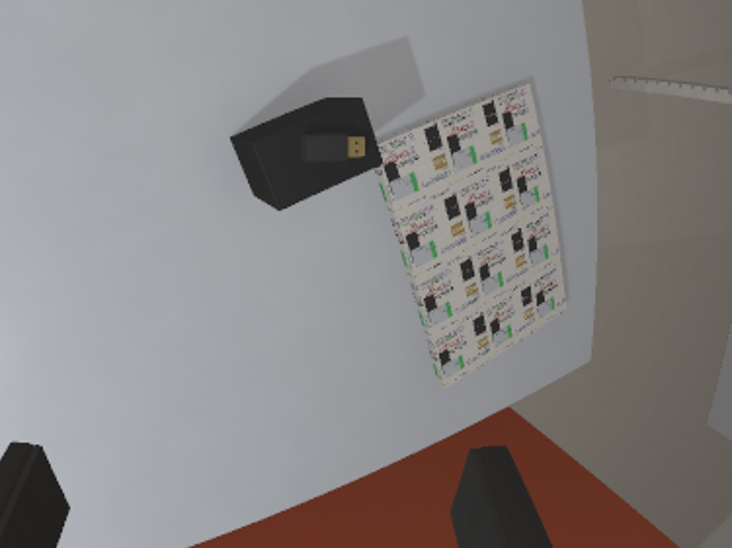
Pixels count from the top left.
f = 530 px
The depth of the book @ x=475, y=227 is 44.7 cm.
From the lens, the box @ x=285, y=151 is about 30.3 cm away.
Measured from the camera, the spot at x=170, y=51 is 30.8 cm away.
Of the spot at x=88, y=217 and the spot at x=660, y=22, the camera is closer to the spot at x=88, y=217.
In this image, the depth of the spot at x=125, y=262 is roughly 33.6 cm.
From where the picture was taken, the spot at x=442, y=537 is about 61.8 cm away.
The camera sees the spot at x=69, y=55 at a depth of 27.9 cm.
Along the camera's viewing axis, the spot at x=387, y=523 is 65.3 cm out.
